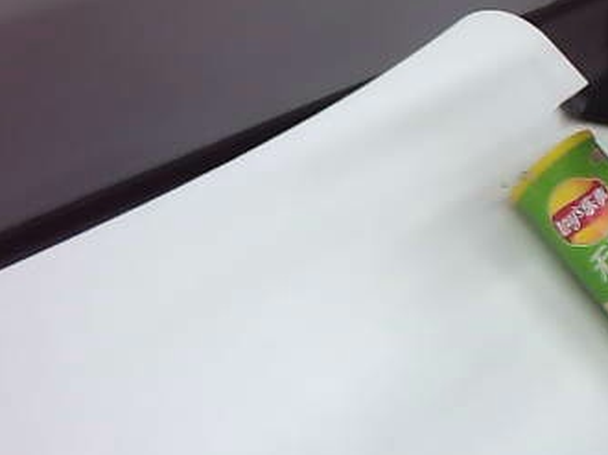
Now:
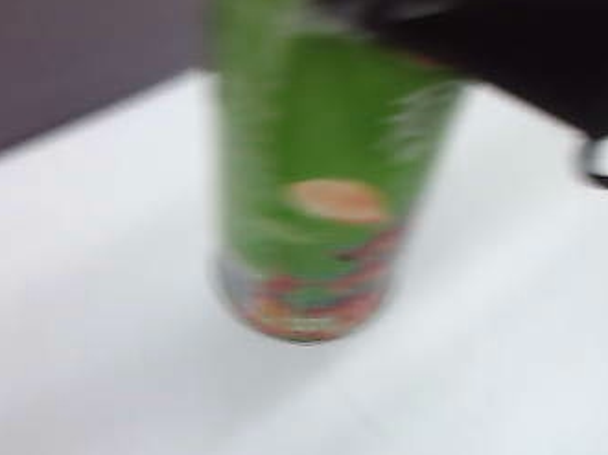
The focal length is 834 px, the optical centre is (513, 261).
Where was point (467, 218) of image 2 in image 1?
[474, 324]
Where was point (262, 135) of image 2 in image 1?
moved
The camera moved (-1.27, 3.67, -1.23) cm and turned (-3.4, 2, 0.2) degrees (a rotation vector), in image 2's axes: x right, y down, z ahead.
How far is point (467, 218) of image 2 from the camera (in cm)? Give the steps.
Same point in image 1: (474, 324)
Lens distortion: small
Without the rotation = (474, 324) rotated by (3.4, -2, -0.2) degrees = (445, 275)
Parallax in y = 275 − 218 = 57 px
Pixels from centre = 275 − 261 = 14 px
Depth = (focal length × move down − pixels from centre × move ahead) ÷ parallax = (834 × 3.67 − 14 × (-1.23)) ÷ 57 = (3060.78 − (-17.22)) ÷ 57 = 3078 ÷ 57 = 54.0 cm
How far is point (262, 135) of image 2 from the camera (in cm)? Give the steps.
Same point in image 1: it moved, so can't triangulate
Depth ≈ 21.9 cm
